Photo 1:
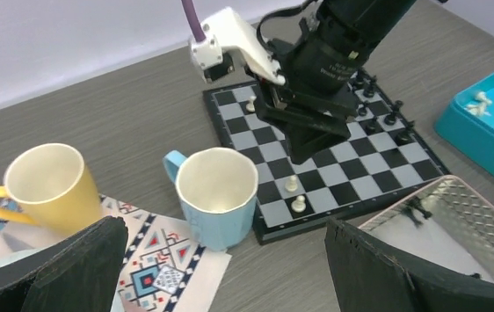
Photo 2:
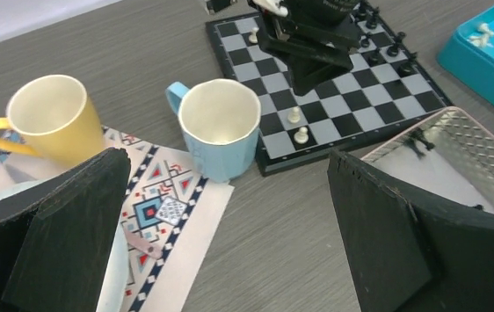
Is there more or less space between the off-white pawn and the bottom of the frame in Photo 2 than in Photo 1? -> more
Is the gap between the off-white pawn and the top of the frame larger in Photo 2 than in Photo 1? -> no
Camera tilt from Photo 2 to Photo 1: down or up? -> up
